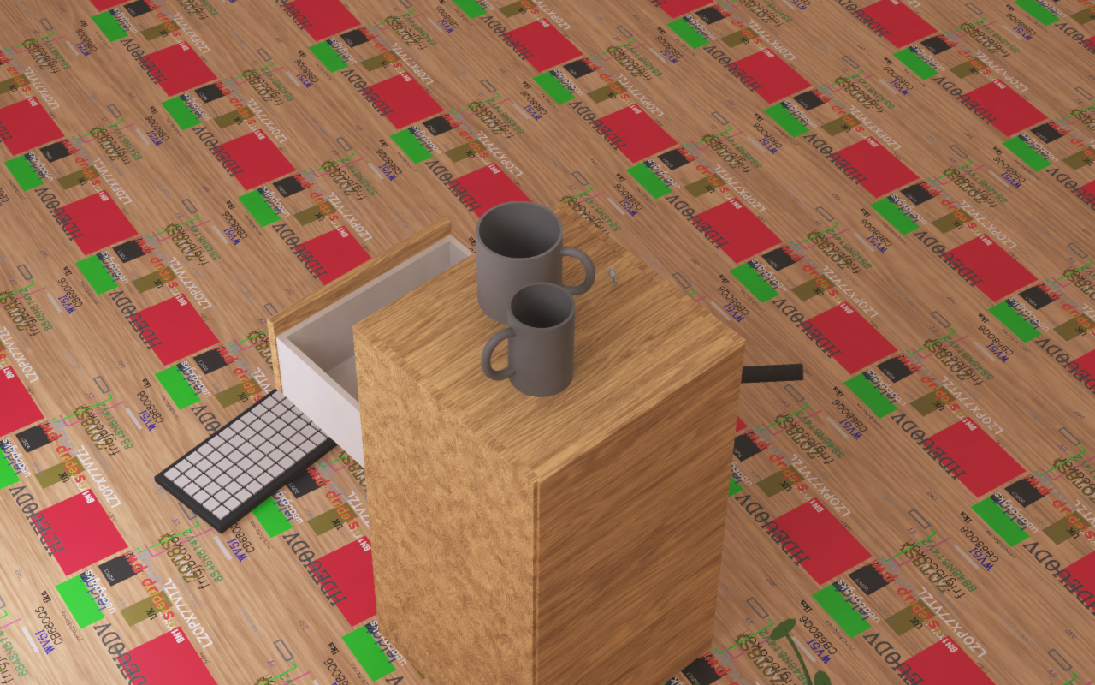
Could you estimate how far the mug near [521, 241] is from the camera, in metres? Round it. Answer in a sentence. Its depth is about 2.2 m.
I want to know how far point [584, 191] is from the mug near [521, 241]. Use metres. Round it. Answer in a sentence. My estimate is 0.9 m.
Can you tell how far point [194, 486] is from the camera, in metres? Round it. Tell me briefly. Roughly 2.7 m from the viewpoint.
